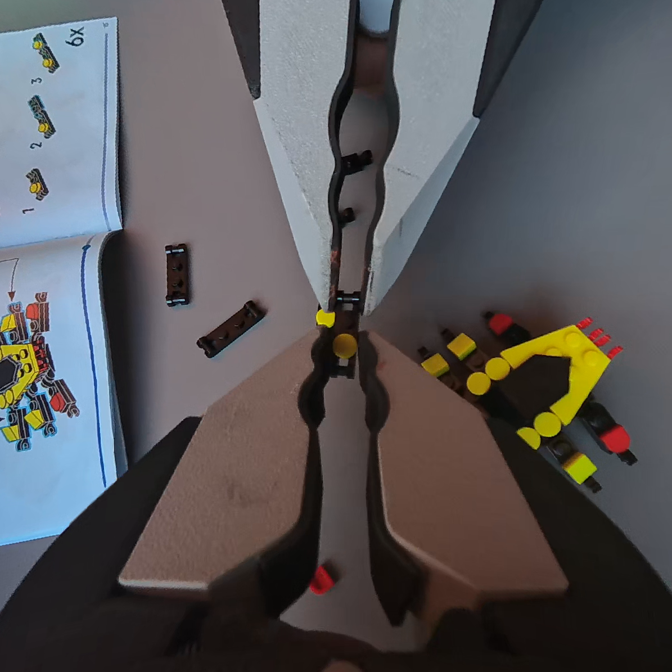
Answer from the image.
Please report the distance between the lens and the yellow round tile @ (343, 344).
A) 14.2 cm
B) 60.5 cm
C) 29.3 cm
A
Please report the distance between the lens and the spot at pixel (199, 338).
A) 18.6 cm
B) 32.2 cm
A
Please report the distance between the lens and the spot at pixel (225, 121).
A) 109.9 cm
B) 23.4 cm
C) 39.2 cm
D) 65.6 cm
B
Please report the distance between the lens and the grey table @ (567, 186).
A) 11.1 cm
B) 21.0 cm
B
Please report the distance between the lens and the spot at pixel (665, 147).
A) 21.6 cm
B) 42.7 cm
A
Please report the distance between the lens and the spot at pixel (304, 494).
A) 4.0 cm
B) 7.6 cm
B
